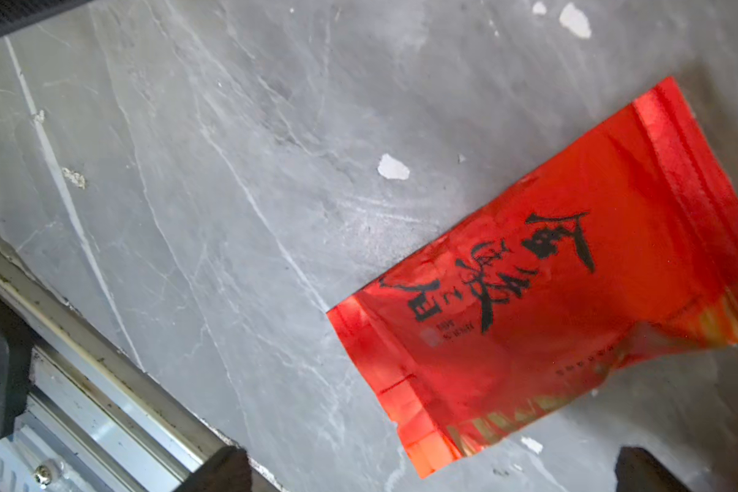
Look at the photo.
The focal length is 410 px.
* **Vertical direction from the tool axis to the red packet at (606, 268) in wrist view:** up
* **the red packet at (606, 268) lateral side vs the fingertips:** right
* **gripper advance needed to reach the red packet at (606, 268) (inches):** 1
